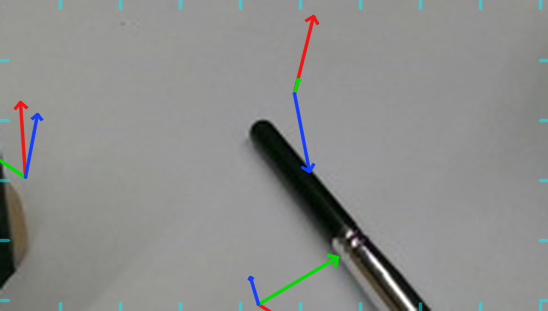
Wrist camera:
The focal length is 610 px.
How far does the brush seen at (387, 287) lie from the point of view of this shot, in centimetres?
Roughly 19.4 centimetres

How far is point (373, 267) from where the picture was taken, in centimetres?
Roughly 20.1 centimetres

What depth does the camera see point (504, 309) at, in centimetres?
Roughly 20.1 centimetres

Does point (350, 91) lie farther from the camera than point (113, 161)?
Yes

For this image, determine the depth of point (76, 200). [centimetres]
Roughly 24.2 centimetres

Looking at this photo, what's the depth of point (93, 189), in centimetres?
Roughly 24.7 centimetres

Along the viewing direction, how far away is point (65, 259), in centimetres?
Roughly 21.9 centimetres

